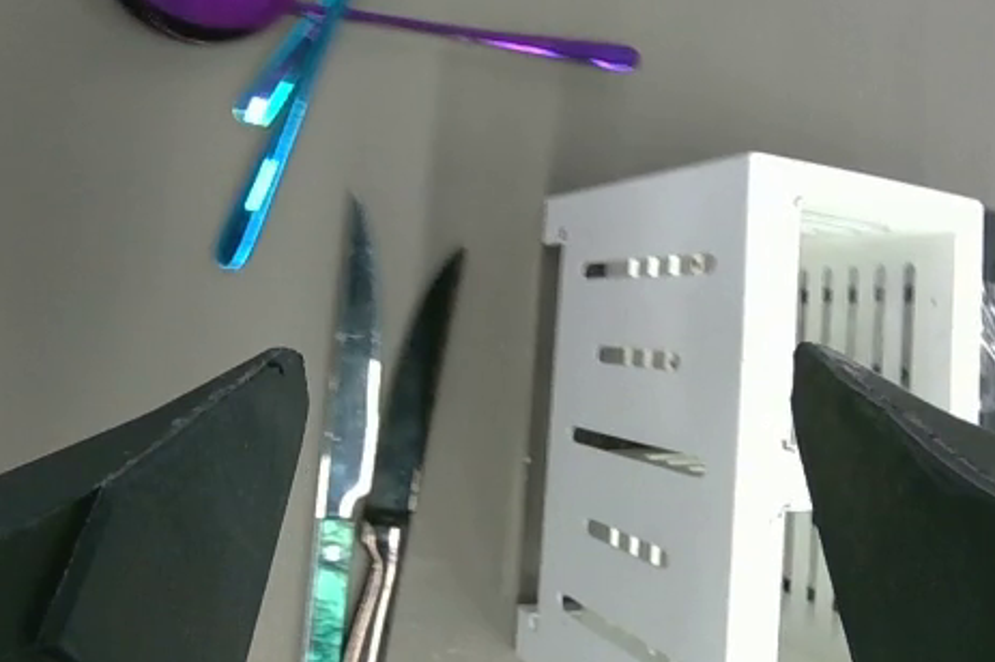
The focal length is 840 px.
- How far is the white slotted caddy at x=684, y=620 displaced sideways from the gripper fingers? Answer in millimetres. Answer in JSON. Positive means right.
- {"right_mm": 42}
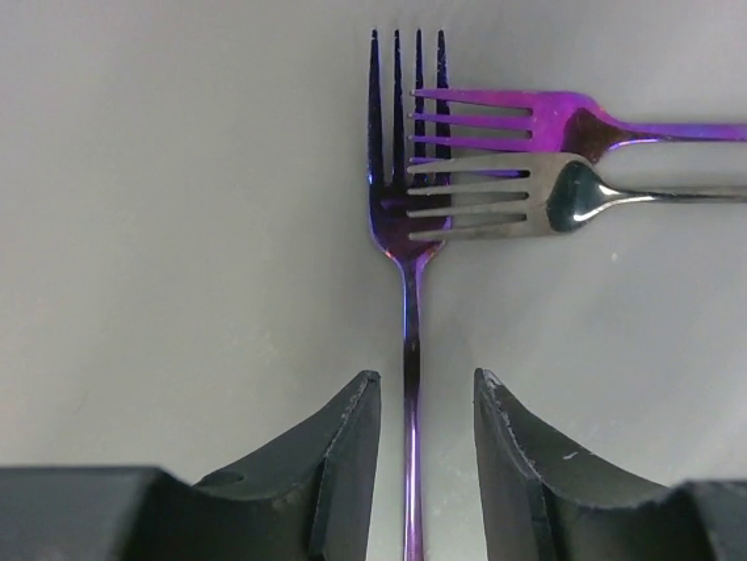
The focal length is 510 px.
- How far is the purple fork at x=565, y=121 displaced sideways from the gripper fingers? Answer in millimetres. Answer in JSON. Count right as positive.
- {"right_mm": 39}
